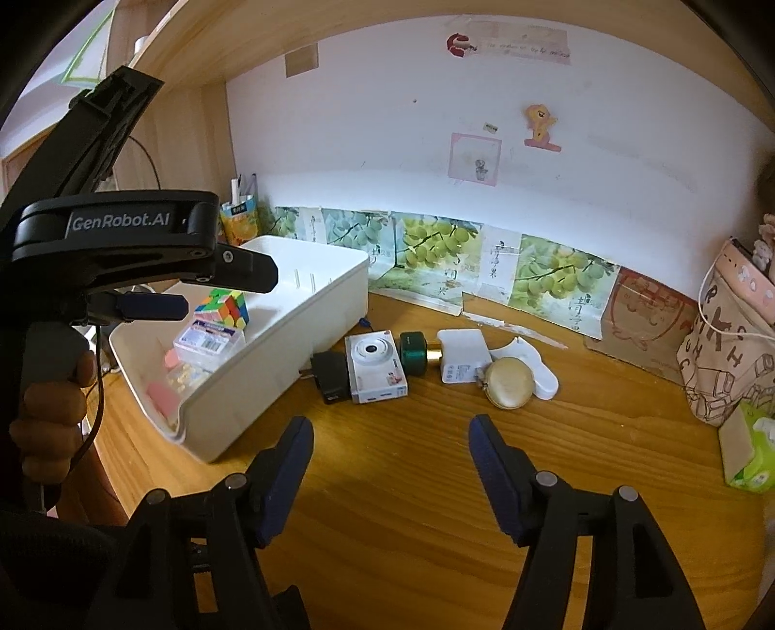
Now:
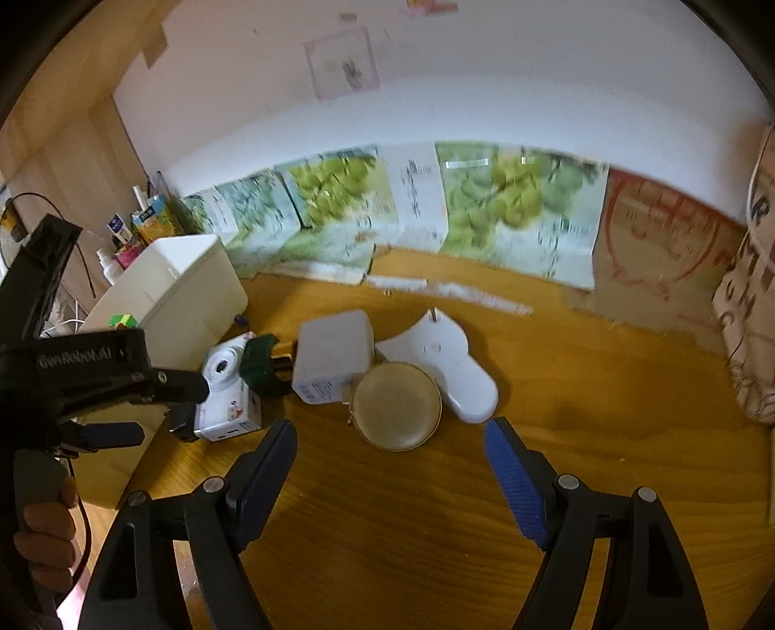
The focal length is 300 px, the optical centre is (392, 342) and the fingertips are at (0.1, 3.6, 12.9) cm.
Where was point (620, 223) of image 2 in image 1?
[621, 301]
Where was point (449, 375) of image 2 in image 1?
[533, 372]
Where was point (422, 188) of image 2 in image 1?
[503, 261]
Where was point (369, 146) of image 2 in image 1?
[476, 223]
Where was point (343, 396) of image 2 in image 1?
[475, 377]
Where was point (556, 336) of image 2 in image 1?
[581, 362]
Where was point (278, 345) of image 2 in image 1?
[427, 340]
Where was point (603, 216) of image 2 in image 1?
[611, 296]
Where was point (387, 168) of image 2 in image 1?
[483, 241]
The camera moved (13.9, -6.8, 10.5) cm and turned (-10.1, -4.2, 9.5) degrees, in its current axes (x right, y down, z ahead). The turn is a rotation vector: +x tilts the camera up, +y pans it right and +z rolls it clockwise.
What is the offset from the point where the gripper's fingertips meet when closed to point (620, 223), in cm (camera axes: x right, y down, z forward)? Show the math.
Same point in image 1: (621, 301)
Lens distortion: too large to triangulate
Estimated depth ≈ 19.8 cm
Right of the camera ≈ 20.9 cm
Down from the camera ≈ -10.9 cm
Offset = (right, down, depth) - fingertips = (20.9, -10.9, 19.8) - (0.1, 3.6, 12.9) = (20.8, -14.5, 6.9) cm
Between the fingers? no
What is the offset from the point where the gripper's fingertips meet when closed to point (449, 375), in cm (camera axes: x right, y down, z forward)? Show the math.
Same point in image 1: (533, 372)
Lens distortion: too large to triangulate
Estimated depth ≈ 18.1 cm
Right of the camera = (x - centre x) * depth / focal length = (449 - 392) * 18.1 / 300 = 3.4 cm
Down from the camera = (y - centre y) * depth / focal length = (375 - 342) * 18.1 / 300 = 2.0 cm
Offset = (right, down, depth) - fingertips = (3.4, 2.0, 18.1) - (0.1, 3.6, 12.9) = (3.3, -1.6, 5.2) cm
Between the fingers? no
